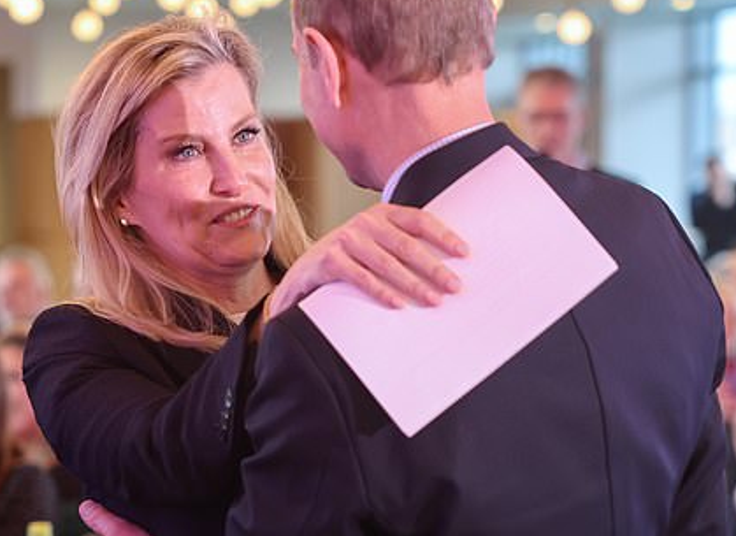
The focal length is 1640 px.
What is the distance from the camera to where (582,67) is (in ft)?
57.4

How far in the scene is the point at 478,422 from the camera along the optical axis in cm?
140

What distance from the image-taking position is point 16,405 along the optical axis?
5077 millimetres

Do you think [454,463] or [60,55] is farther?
[60,55]

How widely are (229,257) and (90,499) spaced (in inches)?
12.2

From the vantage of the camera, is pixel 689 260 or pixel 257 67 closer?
pixel 689 260

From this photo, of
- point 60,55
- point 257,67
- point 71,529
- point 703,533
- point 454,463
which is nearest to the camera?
point 454,463

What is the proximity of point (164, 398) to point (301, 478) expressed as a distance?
310 millimetres

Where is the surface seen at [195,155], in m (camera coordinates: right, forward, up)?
(-0.19, 1.85, 0.13)

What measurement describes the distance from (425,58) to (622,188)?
0.81ft

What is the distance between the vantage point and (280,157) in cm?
218

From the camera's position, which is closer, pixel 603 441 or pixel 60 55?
pixel 603 441

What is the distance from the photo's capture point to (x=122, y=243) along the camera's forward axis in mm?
1874

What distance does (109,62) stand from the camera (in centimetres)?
183

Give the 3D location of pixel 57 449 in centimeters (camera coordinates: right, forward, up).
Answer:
(-33, 172, -19)

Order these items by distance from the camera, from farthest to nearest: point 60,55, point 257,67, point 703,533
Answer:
point 60,55 > point 257,67 > point 703,533

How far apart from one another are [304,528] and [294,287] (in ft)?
0.72

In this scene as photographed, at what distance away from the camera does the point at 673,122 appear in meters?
16.8

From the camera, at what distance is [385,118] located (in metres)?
1.46

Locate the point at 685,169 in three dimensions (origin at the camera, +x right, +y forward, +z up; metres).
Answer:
(3.25, 16.81, 1.01)

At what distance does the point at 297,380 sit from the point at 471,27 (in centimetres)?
35

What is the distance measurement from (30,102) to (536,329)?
17.0 meters

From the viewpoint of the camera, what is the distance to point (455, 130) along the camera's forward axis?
4.84ft
